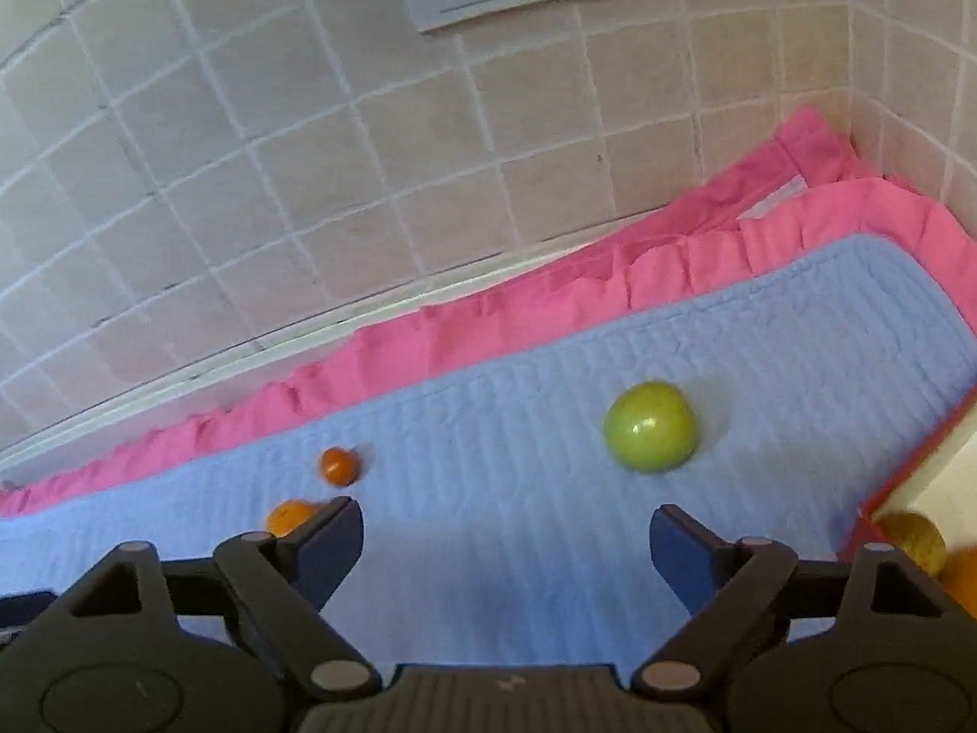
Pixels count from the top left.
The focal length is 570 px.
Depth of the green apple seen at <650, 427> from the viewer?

Roughly 28.8 cm from the viewpoint.

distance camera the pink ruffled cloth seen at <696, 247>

Looks like 38.2 cm.

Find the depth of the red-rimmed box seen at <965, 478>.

Estimated at 23.3 cm.

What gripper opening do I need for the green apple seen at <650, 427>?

I'd put it at 4.8 cm.

